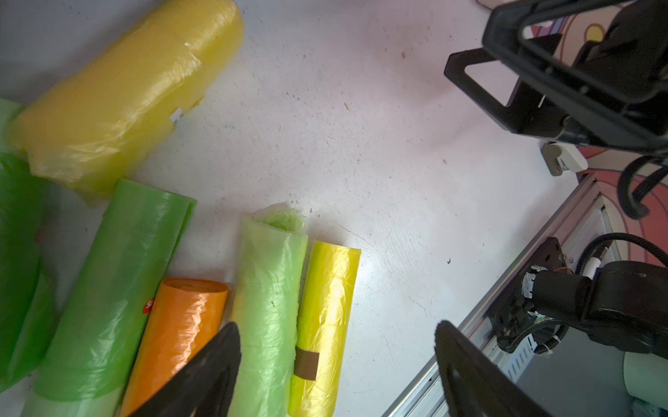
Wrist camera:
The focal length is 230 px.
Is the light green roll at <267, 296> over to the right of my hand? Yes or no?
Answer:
no
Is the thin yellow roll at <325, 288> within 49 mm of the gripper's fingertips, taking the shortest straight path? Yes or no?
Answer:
no
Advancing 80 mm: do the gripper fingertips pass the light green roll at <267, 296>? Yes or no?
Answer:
yes
